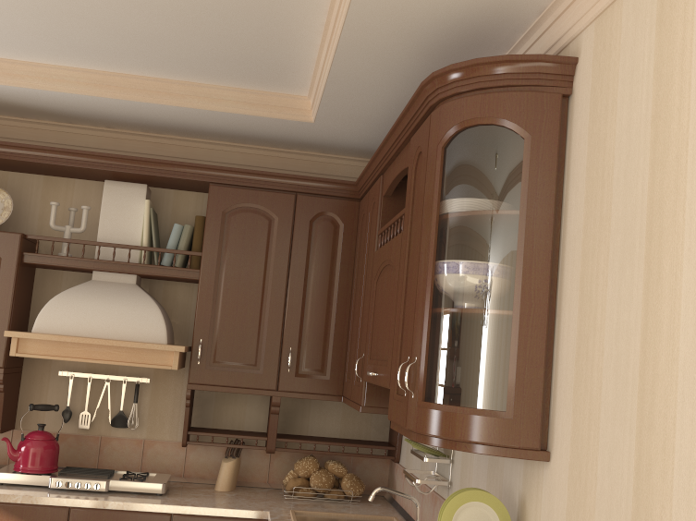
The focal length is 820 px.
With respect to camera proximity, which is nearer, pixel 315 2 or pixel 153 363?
pixel 315 2

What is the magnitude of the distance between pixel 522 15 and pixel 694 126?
0.95m

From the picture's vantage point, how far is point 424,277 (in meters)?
2.26

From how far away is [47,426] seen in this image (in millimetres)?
3878

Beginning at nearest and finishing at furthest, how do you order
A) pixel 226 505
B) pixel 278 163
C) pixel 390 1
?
pixel 390 1, pixel 226 505, pixel 278 163

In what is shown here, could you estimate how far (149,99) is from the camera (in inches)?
138

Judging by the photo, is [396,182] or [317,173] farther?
[317,173]

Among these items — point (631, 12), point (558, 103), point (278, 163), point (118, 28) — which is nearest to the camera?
point (631, 12)

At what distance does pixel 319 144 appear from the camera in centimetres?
396

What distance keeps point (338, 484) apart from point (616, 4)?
2624mm

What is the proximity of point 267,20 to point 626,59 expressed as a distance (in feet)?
4.47

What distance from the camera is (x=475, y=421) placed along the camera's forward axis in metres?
2.05

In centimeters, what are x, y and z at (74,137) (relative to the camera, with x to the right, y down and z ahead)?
(-134, -60, 401)

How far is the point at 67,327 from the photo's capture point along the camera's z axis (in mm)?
3584

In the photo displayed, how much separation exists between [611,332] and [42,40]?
8.06ft

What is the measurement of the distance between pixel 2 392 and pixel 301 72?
192 cm

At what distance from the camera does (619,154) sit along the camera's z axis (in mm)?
1792

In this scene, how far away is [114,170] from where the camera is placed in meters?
3.73

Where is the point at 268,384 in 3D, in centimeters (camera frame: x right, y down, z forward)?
(-36, 57, 373)

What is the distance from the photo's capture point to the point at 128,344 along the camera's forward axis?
352 centimetres

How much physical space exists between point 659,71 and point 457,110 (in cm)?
66

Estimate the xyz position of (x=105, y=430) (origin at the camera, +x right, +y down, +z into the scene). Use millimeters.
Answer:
(-1154, 809, 3910)

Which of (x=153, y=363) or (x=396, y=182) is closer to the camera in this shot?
(x=396, y=182)
